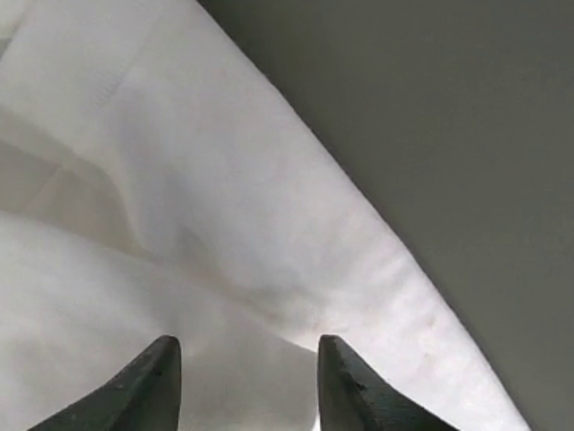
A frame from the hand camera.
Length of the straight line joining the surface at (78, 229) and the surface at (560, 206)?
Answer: Just about 0.116 metres.
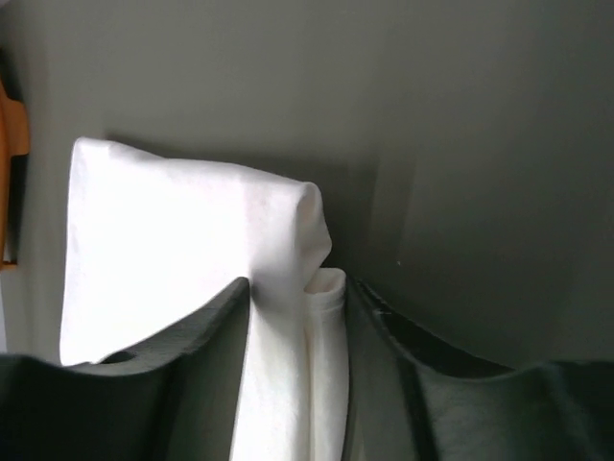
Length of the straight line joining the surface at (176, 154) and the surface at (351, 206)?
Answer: Just about 0.137 metres.
